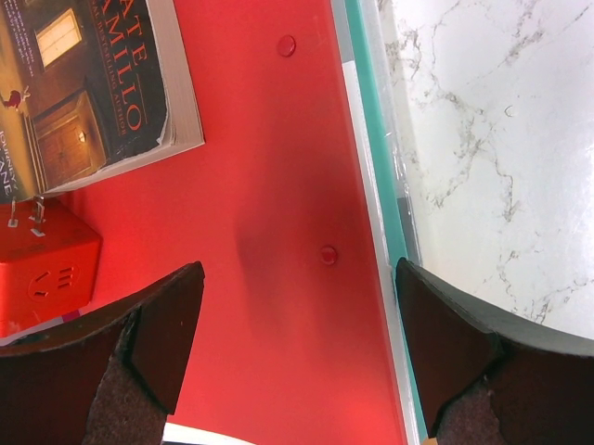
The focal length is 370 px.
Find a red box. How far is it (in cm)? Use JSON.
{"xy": [48, 271], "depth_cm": 22.0}
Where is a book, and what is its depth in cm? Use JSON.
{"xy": [97, 97], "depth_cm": 18.8}
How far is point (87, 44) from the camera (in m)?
0.185
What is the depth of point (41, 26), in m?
0.202
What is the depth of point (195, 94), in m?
0.176
